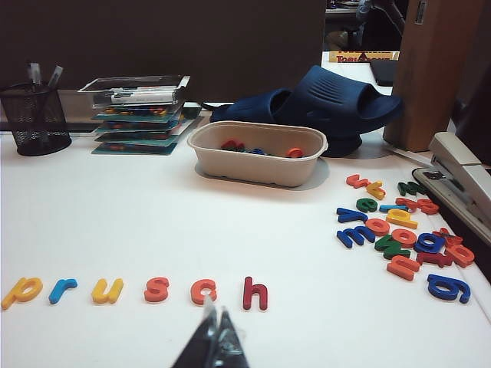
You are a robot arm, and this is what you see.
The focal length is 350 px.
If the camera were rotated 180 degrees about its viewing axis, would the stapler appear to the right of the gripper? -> no
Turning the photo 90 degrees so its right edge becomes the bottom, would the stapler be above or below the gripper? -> below
